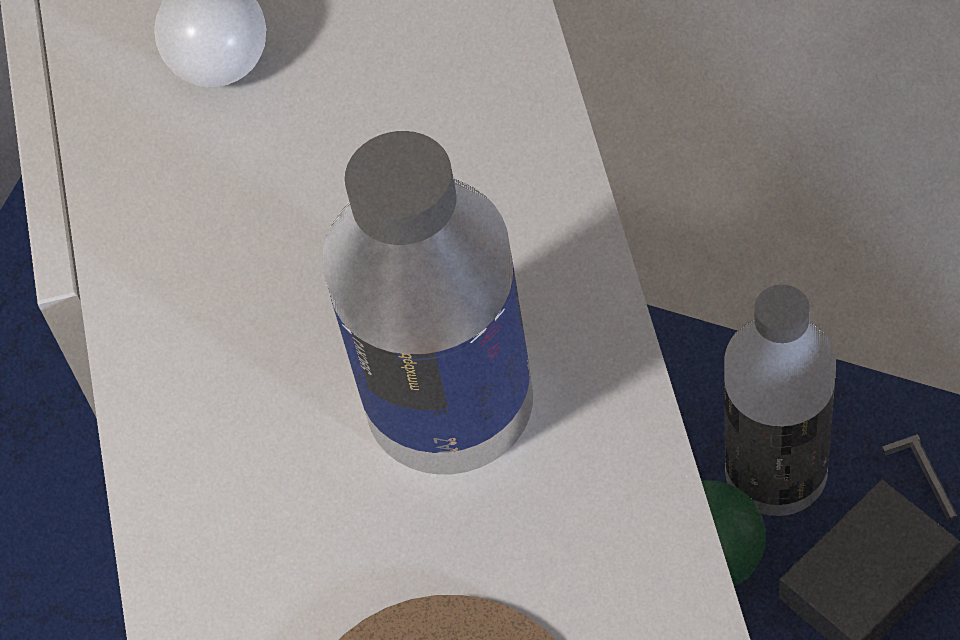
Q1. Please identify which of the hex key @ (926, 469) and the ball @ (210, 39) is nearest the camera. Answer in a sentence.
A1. The ball is nearer the lens.

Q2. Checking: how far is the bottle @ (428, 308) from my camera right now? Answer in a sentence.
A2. It's about 612 mm away.

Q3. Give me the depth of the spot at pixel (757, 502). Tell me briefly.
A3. Maybe 1312 mm.

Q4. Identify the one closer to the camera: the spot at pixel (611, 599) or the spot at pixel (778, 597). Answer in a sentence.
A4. Pretty sure it's the spot at pixel (611, 599).

